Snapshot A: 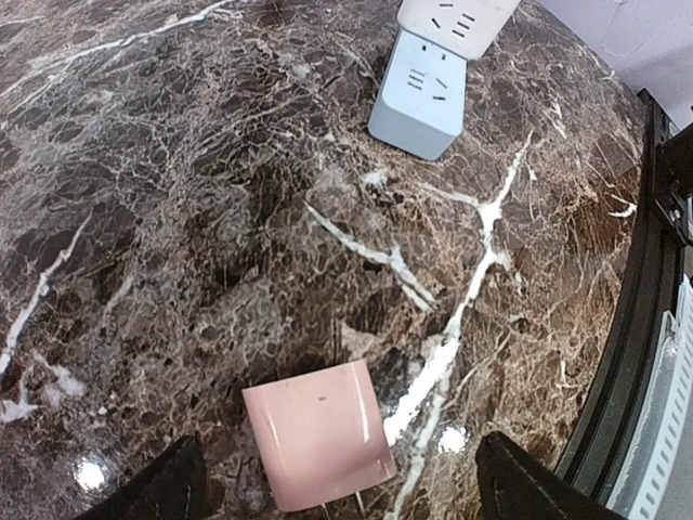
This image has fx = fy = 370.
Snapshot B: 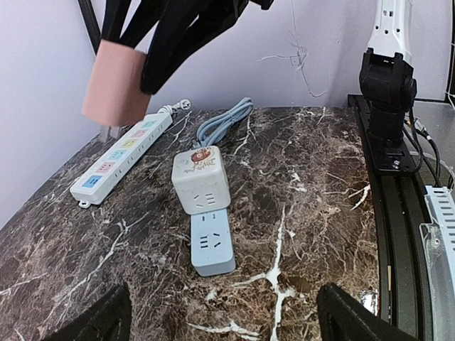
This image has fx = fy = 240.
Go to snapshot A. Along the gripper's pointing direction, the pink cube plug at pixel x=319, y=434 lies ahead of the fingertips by 0.012 metres.
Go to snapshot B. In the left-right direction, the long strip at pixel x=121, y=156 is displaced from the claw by 0.204 metres to the left.
